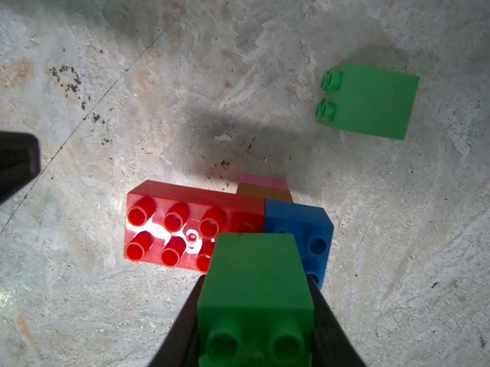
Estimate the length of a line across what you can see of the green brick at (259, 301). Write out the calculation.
True span ≈ 3.0 cm
Edge pixels: (199, 301), (312, 301)
Apparent span = 312 − 199 = 113 px
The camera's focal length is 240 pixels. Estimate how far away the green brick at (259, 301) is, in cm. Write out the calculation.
Depth = focal length × true span / apparent span = 240 × 3.0 / 113 = 6.4 cm
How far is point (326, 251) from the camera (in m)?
0.107
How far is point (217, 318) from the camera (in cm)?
6.2
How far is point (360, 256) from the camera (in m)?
0.175
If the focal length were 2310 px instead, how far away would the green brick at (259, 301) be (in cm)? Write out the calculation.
Depth = focal length × true span / apparent span = 2310 × 3.0 / 113 = 61.3 cm
